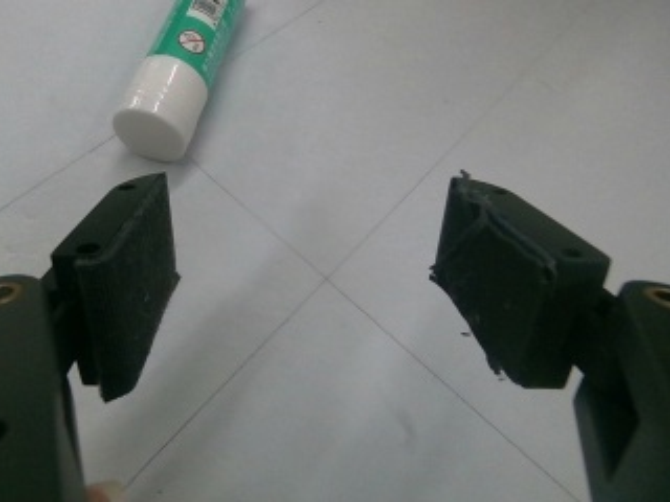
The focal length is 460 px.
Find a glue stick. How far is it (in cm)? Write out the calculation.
Pixel: (183, 65)
Endpoints: (146, 59), (211, 86)
Apparent span = √((211 - 146)² + (86 - 59)²) = 70 px
Actual span ≈ 2.3 cm
Distance from the camera = focal length × actual span / apparent span = 460 × 2.3 / 70 = 15.1 cm
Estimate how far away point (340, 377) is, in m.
0.137
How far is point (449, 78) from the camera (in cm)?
19.8
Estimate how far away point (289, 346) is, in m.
0.140
